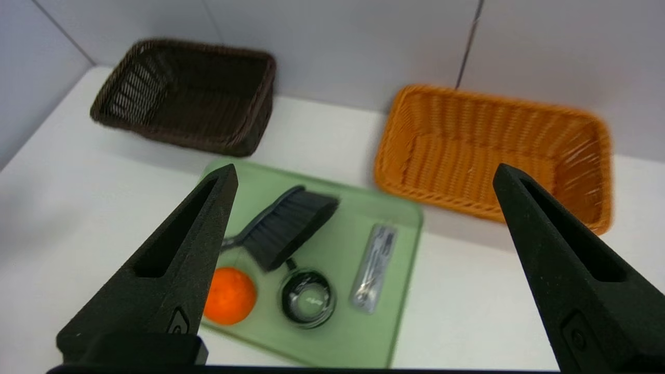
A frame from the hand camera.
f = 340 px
> depth of the point at (329, 295)
Use cm.
46.4cm
> What's the depth of the point at (276, 338) in this frame, in cm?
45.8cm
> Distance of the point at (136, 110) from the lens, in cm?
63.7cm
